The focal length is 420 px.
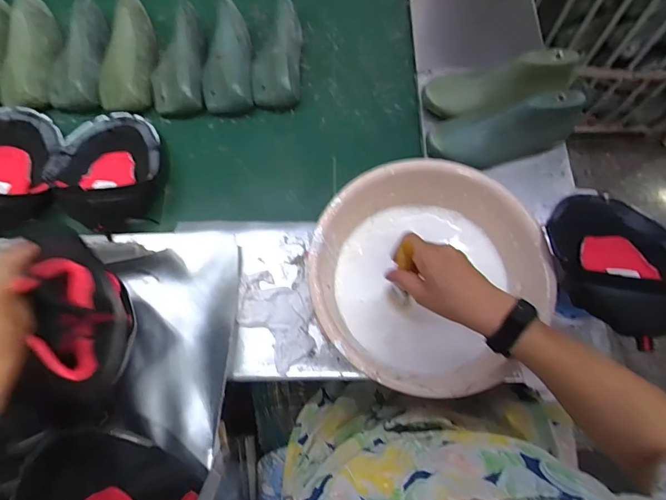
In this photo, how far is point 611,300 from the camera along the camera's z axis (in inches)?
18.44

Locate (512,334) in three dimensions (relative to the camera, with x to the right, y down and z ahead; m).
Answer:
(0.182, 0.086, 0.425)

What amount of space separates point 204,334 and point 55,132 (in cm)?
51.1

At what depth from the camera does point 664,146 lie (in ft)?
4.657

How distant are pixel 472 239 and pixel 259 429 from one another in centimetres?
45.3

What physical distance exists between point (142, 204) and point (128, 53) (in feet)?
0.981

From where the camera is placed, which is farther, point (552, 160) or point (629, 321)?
point (552, 160)

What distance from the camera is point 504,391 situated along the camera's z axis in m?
0.673

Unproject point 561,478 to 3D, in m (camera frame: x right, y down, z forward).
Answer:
(0.167, 0.166, 0.305)

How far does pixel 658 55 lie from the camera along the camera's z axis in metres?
1.011

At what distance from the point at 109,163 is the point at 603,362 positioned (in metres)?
0.792

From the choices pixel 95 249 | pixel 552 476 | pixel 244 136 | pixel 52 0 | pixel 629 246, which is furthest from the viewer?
pixel 52 0

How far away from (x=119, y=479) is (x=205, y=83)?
2.204ft

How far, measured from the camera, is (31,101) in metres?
0.797

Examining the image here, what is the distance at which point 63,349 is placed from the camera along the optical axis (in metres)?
0.403

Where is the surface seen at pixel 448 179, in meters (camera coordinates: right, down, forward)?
(0.165, -0.101, 0.595)

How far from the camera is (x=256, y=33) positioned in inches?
34.93

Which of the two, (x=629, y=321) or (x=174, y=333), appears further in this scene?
(x=174, y=333)

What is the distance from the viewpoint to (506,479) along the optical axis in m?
0.309

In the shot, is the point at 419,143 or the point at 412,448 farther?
the point at 419,143

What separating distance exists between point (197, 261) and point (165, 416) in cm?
23.2

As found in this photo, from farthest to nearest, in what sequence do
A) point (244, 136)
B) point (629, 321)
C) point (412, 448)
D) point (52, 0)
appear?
point (52, 0) → point (244, 136) → point (629, 321) → point (412, 448)

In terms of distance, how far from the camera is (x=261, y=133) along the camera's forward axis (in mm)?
805
